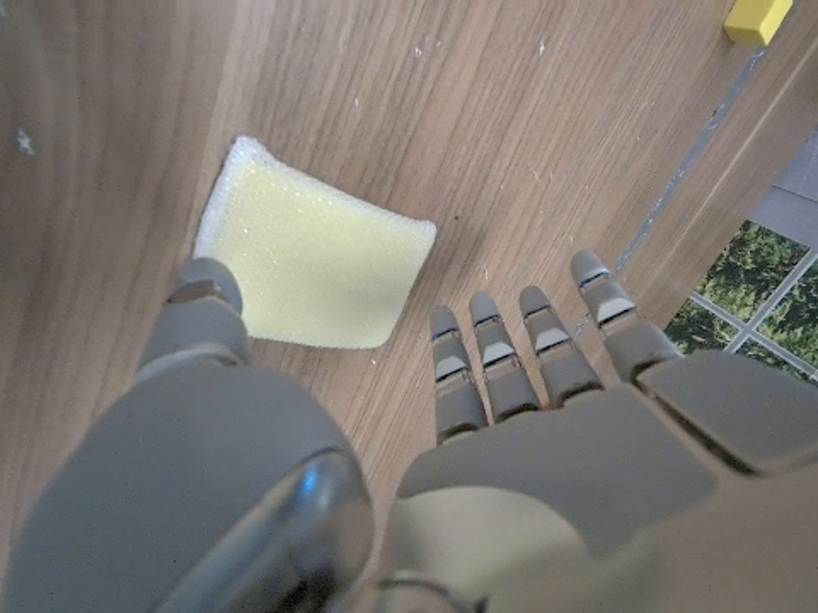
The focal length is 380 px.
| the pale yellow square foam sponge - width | 10.8 cm |
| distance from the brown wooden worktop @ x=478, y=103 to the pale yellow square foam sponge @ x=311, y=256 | 11.1 cm |
